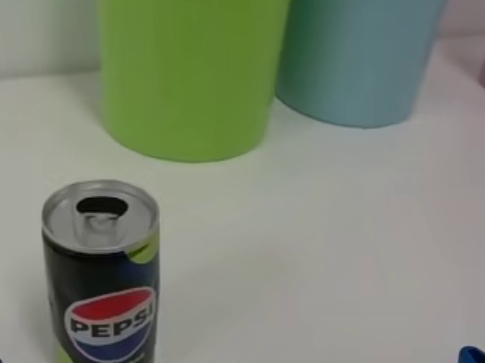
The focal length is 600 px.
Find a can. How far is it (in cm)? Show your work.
Position in the image: (102, 288)
Opposite edges: (48, 288), (158, 288)
Apparent size = 158 - 48 = 110 px
Physical size: about 5.0 cm
Depth = focal length * physical size / apparent size = 600 * 5.0 / 110 = 27.3 cm
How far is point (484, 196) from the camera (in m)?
0.50
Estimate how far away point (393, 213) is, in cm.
46.3
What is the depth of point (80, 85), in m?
0.59
